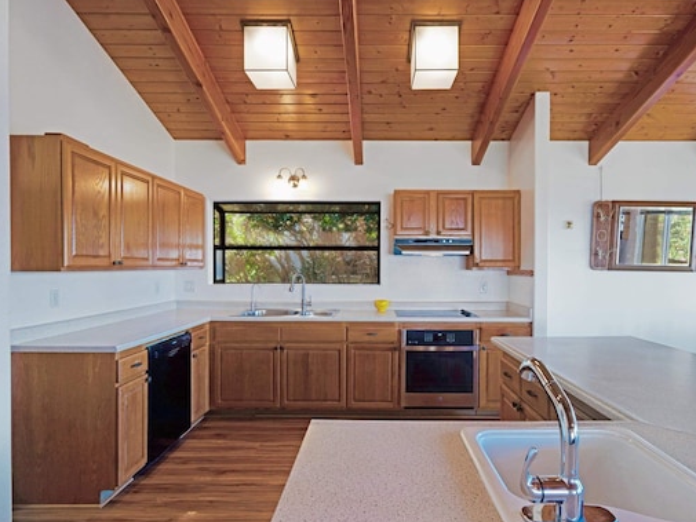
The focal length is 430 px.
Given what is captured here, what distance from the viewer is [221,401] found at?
3735 millimetres

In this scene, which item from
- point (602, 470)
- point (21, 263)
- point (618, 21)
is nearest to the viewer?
point (602, 470)

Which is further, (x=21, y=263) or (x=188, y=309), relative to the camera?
(x=188, y=309)

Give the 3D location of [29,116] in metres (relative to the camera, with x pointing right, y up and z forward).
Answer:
(-1.87, 0.85, 2.72)

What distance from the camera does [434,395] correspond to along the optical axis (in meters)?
3.61

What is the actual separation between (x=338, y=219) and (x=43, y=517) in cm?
316

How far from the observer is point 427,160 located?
4.33 meters

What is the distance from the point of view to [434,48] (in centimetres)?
283

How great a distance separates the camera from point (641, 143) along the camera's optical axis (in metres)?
4.09

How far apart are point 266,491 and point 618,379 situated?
2015 millimetres

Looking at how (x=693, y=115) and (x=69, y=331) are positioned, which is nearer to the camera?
(x=69, y=331)

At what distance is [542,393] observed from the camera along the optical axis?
6.01 feet

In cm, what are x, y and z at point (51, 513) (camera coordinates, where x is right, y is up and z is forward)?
(-158, -135, 239)

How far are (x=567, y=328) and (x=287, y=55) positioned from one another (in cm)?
348

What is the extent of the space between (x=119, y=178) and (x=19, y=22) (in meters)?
0.98

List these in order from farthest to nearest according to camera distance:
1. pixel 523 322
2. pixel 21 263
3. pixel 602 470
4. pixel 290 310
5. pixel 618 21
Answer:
pixel 290 310 → pixel 523 322 → pixel 618 21 → pixel 21 263 → pixel 602 470

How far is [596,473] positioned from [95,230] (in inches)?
107

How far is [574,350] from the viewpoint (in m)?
2.09

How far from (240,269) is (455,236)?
220cm

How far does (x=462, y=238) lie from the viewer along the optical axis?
390 centimetres

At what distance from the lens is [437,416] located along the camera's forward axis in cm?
371

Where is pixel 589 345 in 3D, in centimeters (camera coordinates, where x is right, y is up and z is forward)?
(130, -45, 223)
